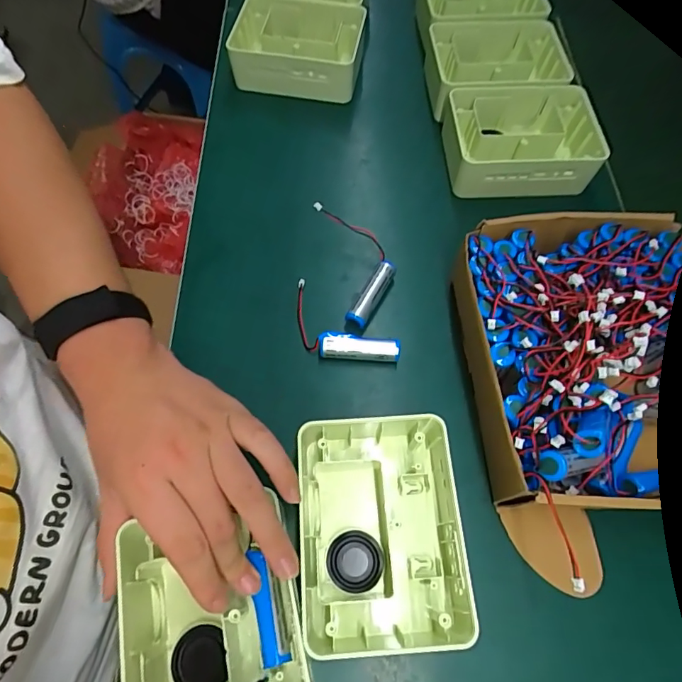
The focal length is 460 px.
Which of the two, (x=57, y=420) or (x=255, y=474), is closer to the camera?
(x=255, y=474)

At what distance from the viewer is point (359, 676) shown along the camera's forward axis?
0.991 feet

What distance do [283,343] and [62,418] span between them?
17.4cm

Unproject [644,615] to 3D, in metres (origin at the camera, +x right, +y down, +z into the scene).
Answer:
(0.206, 0.186, 0.314)

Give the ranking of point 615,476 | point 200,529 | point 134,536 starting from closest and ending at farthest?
point 200,529 → point 134,536 → point 615,476

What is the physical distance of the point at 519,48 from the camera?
1.749 feet

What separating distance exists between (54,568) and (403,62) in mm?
598

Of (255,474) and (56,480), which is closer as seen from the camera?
(255,474)

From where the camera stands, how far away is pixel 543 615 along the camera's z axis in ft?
1.040

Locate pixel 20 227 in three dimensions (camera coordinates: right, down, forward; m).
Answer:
(-0.224, -0.079, 0.323)

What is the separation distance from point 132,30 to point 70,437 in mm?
1058

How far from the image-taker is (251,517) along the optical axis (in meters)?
0.274

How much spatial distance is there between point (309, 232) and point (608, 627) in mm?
394

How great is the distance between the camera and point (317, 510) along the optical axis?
339 millimetres

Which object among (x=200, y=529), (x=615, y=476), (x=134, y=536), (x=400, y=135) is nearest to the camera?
(x=200, y=529)

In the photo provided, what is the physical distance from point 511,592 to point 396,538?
8.6 cm

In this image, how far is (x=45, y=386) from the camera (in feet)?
1.072

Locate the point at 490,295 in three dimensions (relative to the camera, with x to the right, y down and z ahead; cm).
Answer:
(11.0, -3.4, 34.1)

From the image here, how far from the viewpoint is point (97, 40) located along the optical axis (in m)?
1.120

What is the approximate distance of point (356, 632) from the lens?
31.2 cm

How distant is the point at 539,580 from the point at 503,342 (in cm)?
17.0

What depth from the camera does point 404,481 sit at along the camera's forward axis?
344 mm

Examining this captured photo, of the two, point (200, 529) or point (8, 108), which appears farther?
point (8, 108)
